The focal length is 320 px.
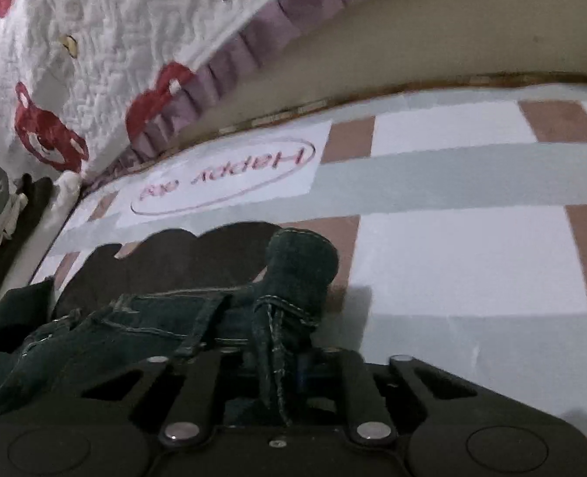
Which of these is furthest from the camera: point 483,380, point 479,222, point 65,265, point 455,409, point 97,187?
point 97,187

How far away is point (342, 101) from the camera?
0.326 m

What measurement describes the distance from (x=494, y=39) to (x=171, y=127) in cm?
41.2

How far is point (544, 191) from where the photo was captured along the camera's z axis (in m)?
0.157

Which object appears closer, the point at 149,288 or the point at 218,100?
the point at 149,288

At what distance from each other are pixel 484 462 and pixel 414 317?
0.112 meters

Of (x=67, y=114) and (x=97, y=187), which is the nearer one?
(x=67, y=114)

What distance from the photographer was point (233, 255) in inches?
9.40

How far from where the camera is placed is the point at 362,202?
218 millimetres

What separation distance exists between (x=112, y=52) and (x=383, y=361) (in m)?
0.460

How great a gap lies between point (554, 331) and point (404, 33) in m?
0.271

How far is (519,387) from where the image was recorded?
0.344 feet

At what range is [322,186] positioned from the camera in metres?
0.248

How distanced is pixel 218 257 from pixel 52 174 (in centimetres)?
64.7

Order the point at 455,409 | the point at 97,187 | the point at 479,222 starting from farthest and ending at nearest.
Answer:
1. the point at 97,187
2. the point at 479,222
3. the point at 455,409

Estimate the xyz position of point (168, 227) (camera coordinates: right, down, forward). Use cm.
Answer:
(-12.6, -1.2, 31.6)

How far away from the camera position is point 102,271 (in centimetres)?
32.5

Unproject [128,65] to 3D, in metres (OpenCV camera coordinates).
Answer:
(-0.212, -0.236, 0.350)

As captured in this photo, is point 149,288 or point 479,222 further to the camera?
point 149,288

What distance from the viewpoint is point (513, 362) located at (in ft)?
0.371

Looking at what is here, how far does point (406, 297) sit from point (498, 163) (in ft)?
0.392

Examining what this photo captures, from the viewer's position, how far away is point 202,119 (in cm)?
40.3

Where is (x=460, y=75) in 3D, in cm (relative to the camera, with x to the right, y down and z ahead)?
(16.6, -16.5, 26.6)
